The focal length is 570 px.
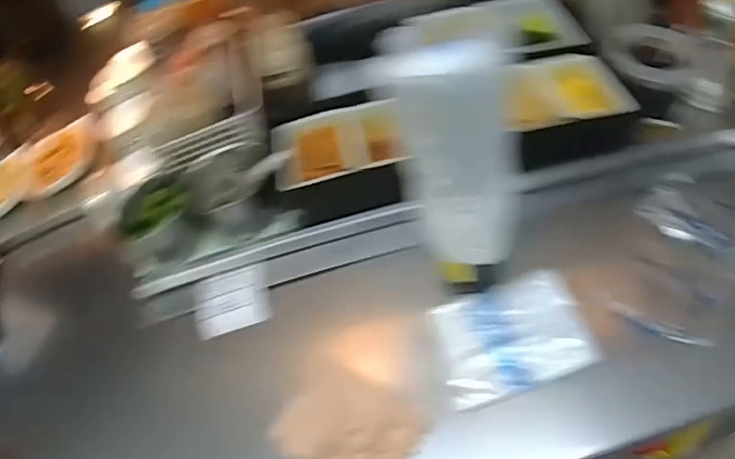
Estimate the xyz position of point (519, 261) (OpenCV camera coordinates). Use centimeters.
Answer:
(17.9, 3.6, 66.0)

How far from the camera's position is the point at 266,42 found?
0.781 m

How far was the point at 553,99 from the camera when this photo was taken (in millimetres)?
698

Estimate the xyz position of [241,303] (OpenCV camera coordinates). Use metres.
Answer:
(-0.161, 0.091, 0.712)

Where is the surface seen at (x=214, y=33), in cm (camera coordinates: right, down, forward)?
(-22.7, -29.7, 79.6)

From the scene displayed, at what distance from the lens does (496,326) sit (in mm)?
615

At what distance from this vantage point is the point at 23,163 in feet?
3.188

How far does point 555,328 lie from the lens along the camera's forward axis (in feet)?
1.960

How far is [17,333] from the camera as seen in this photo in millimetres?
887

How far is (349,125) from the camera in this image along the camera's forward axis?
759 millimetres

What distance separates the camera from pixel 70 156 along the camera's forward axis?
95.2cm

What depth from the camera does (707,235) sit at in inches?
25.71
